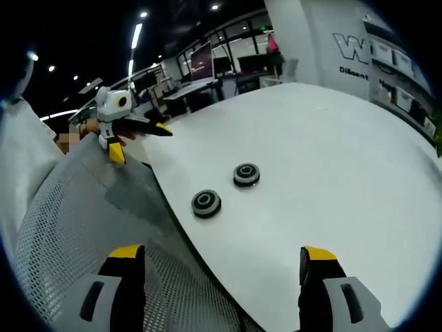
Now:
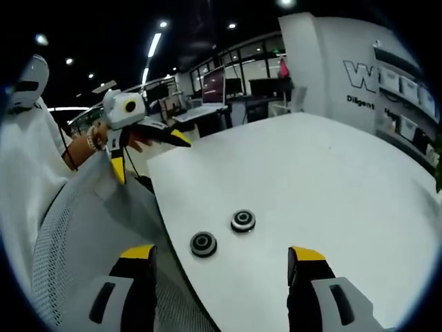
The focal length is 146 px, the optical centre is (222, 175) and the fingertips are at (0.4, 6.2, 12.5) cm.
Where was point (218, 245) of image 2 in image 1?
[222, 202]
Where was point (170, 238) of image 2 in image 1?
[170, 206]
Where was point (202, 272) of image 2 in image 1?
[206, 235]
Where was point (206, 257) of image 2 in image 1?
[210, 217]
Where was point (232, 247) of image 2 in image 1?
[236, 203]
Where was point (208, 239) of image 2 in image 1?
[211, 197]
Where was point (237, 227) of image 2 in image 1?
[241, 181]
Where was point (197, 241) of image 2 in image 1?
[199, 199]
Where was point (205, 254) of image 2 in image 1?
[208, 213]
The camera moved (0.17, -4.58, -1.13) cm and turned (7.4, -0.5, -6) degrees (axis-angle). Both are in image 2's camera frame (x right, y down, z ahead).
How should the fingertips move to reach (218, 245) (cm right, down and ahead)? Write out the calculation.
In image 1: (222, 202)
Lens distortion: too large to triangulate
Estimated depth: about 22.3 cm
Right of the camera: about -0.8 cm
Down from the camera: about 11.6 cm
From the fingertips = (right, down, depth) - fingertips = (-0.8, 11.6, 22.3) - (0.4, 6.2, 12.5) = (-1.2, 5.4, 9.8) cm
Is that point where the fingertips would close? no
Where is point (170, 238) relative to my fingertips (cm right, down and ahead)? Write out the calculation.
In image 1: (170, 206)
Lens distortion: too large to triangulate
Estimated depth: about 26.8 cm
Right of the camera: about -10.9 cm
Down from the camera: about 13.2 cm
From the fingertips = (right, down, depth) - fingertips = (-10.9, 13.2, 26.8) - (0.4, 6.2, 12.5) = (-11.3, 7.0, 14.3) cm
Is that point where the fingertips would close? no
